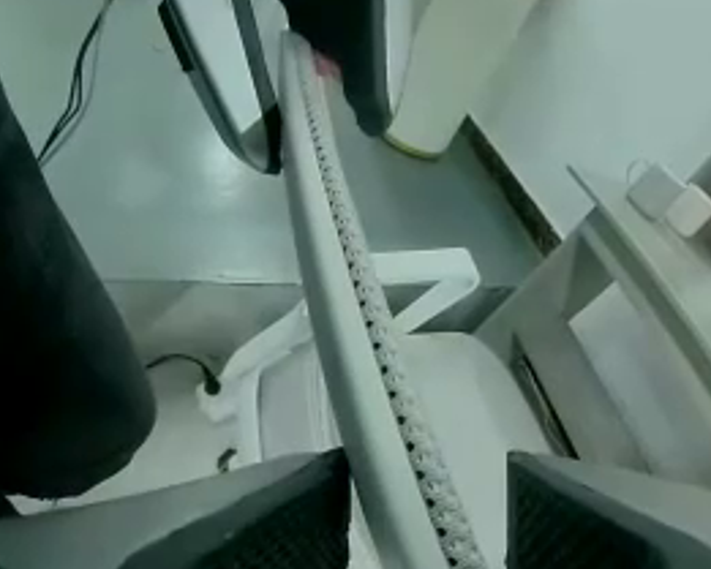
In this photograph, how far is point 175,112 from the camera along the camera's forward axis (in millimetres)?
1042

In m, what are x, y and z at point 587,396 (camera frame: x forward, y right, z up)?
(0.887, 0.555, -0.283)

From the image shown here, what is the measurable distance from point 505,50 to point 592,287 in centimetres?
80.6

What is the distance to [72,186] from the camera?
78.3cm

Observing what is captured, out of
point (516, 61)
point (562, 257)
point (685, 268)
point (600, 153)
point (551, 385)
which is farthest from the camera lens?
point (516, 61)

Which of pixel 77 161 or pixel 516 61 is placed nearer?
pixel 77 161

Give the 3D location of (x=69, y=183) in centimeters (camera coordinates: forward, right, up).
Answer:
(78.4, -60.4, 19.9)

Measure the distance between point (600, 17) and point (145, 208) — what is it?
53.96 inches

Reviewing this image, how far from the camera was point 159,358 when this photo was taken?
90.9cm

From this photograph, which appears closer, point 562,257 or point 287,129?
point 287,129

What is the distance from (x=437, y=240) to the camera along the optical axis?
1.10m

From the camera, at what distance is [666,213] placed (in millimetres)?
670

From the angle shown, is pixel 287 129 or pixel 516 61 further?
pixel 516 61

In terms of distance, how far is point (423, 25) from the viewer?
3.801 ft

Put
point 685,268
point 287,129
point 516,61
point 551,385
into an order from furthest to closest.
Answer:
point 516,61, point 551,385, point 685,268, point 287,129

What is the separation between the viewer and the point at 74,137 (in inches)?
34.11

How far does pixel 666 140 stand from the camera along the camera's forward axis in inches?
33.20

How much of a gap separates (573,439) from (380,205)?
0.78m

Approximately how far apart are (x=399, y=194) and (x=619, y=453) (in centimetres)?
91.0

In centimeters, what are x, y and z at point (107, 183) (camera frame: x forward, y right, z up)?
(82.1, -53.4, 20.5)

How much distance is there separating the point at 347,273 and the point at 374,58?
0.10m

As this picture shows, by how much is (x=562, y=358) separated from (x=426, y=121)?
2.831ft

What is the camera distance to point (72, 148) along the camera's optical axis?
84.5 centimetres
